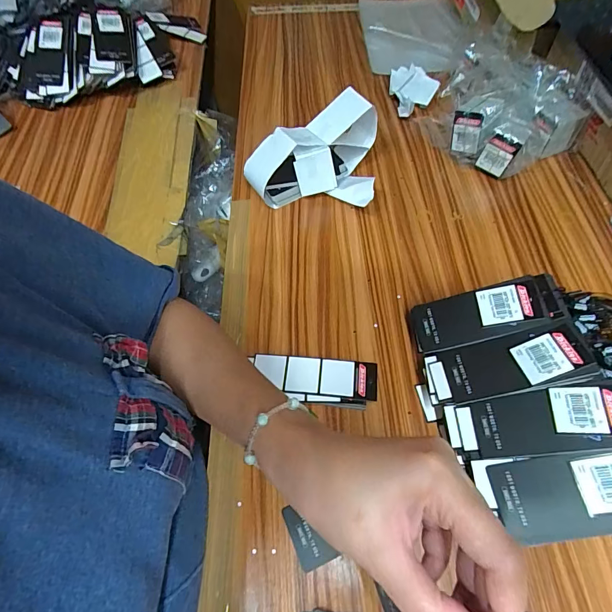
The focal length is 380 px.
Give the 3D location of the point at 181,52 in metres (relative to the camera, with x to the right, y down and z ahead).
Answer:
(-0.232, -0.470, 0.707)

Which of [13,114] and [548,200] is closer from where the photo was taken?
[548,200]

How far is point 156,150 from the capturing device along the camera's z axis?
0.549m

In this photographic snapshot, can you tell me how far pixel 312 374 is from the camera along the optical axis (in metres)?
0.364

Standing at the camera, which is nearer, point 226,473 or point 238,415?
point 238,415

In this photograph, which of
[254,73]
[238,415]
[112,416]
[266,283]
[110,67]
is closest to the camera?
[112,416]

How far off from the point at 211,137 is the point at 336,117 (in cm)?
24.5

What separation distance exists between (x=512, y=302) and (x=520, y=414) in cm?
9.6

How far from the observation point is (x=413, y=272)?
0.438m

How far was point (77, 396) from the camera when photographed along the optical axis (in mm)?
187

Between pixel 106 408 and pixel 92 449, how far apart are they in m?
0.020

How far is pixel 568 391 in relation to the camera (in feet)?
0.972

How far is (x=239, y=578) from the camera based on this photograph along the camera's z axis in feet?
0.980

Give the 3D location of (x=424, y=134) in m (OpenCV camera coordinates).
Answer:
(0.169, -0.245, 0.544)

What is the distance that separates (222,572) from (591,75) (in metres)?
0.668

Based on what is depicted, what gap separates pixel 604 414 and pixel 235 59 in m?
1.073

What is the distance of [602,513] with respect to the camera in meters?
0.262

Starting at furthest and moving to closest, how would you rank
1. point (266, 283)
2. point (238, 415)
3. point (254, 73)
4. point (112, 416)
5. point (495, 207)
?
point (254, 73) > point (495, 207) > point (266, 283) > point (238, 415) > point (112, 416)

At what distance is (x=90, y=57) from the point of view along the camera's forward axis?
1.861ft

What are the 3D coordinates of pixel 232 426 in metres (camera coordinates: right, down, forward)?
(-0.047, 0.077, 0.244)

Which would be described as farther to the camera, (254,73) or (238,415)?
(254,73)

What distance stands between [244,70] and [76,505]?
69.9cm

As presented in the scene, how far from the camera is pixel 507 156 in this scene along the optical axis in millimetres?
462
